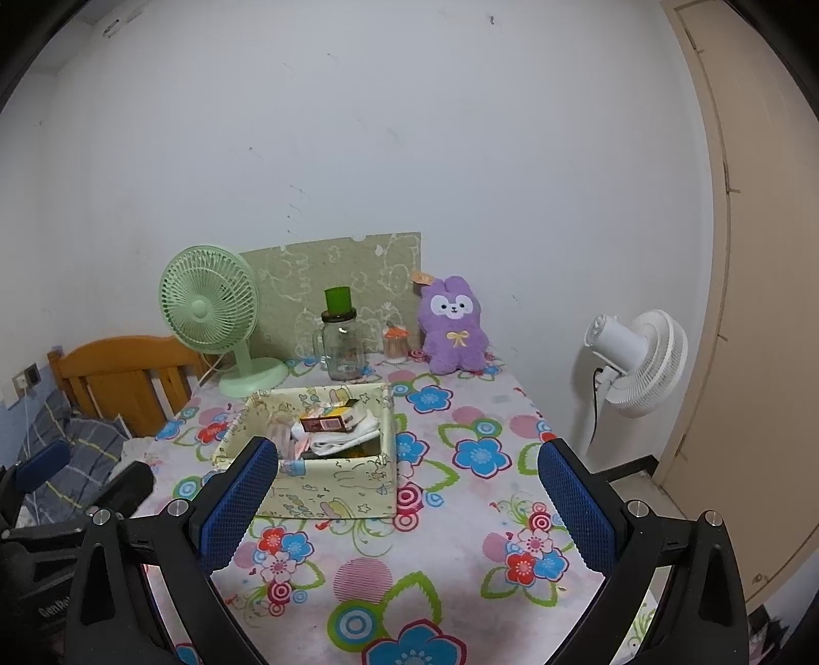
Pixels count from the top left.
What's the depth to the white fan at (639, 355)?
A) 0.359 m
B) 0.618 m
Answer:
B
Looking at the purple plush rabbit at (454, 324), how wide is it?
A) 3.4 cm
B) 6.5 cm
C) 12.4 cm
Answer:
C
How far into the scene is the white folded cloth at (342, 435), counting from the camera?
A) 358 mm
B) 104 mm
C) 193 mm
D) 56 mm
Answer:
A
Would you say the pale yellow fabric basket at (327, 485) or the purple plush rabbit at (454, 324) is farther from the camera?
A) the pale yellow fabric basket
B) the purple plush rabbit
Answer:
B
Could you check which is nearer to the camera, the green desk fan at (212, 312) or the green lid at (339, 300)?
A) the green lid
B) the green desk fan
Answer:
B
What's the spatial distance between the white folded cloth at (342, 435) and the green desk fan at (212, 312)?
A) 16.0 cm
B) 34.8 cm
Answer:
B
